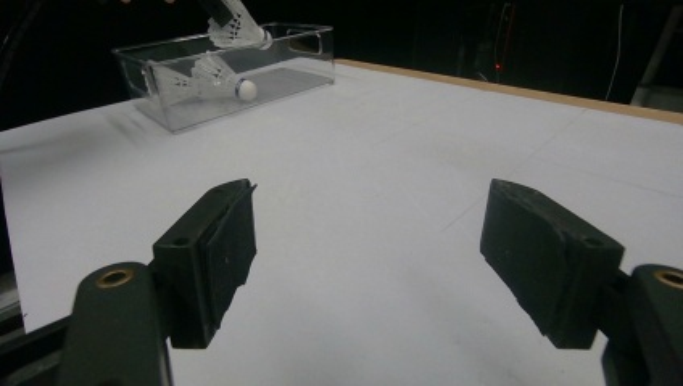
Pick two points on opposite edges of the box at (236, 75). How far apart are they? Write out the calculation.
Real span ≈ 26.4 cm
Edges: (132, 93), (332, 59)
Apparent span = √((332 − 132)² + (93 − 59)²) = 203 px
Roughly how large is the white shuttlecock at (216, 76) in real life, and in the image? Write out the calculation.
Real span ≈ 6.1 cm
Edges: (191, 75), (244, 79)
Apparent span = √((244 − 191)² + (79 − 75)²) = 53 px
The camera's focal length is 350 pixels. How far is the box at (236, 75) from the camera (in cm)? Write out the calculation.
Depth = focal length × real span / apparent span = 350 × 26.4 / 203 = 45.5 cm
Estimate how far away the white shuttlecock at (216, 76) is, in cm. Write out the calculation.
Depth = focal length × real span / apparent span = 350 × 6.1 / 53 = 40.3 cm
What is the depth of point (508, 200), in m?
0.088
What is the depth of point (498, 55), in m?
1.715
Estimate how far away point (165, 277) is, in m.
0.067
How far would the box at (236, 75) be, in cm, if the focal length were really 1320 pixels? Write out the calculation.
Depth = focal length × real span / apparent span = 1320 × 26.4 / 203 = 171.7 cm
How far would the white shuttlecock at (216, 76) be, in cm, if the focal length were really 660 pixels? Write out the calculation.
Depth = focal length × real span / apparent span = 660 × 6.1 / 53 = 76.0 cm
